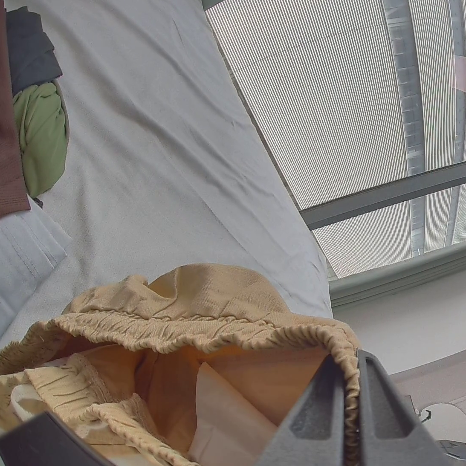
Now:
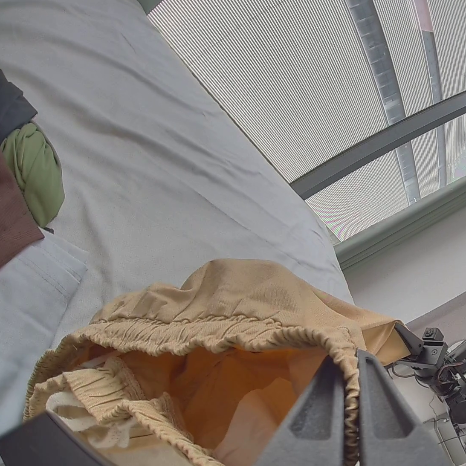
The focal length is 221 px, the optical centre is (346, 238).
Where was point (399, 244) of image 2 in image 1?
[394, 294]
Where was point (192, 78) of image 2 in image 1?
[230, 85]
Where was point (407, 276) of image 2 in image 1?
[396, 327]
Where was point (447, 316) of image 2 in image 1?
[426, 377]
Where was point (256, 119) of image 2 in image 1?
[282, 141]
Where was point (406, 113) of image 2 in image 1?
[427, 166]
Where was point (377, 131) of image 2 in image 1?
[396, 179]
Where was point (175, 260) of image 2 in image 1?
[162, 268]
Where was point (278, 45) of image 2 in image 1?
[320, 75]
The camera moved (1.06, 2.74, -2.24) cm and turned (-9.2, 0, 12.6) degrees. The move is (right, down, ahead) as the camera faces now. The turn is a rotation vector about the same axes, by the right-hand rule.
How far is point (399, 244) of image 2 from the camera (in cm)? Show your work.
In image 1: (394, 294)
Lens distortion: small
Corrected for the turn = (394, 294) rotated by (9.2, 0, -12.6) degrees = (400, 246)
Shift in y = 246 − 244 = 2 px, too small to triangulate
Estimated depth ≈ 228.5 cm
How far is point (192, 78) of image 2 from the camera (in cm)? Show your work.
In image 1: (230, 85)
Lens distortion: too large to triangulate
Estimated depth ≈ 66.6 cm
